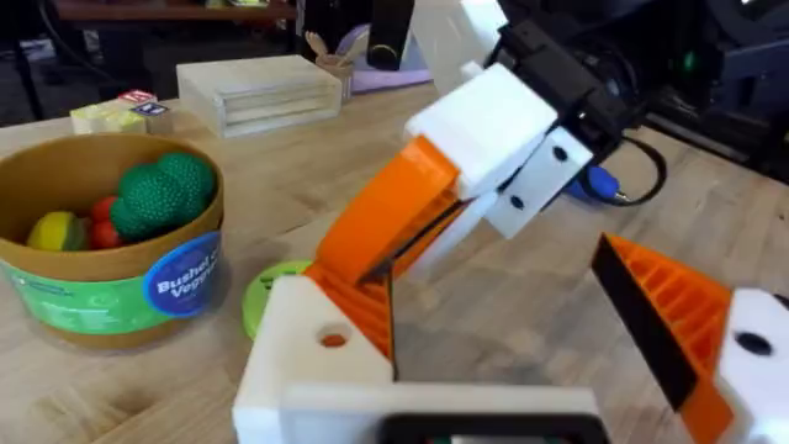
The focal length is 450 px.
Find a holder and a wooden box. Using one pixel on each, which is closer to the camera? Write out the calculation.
Holder: at (105, 290), depth ~ 25.6 cm
Wooden box: at (258, 91), depth ~ 57.2 cm
Depths: 25.6 < 57.2
Answer: holder
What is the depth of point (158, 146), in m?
0.340
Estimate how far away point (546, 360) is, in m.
0.363
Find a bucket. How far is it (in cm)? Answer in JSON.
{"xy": [111, 267], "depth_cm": 24.7}
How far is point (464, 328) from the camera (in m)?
0.375
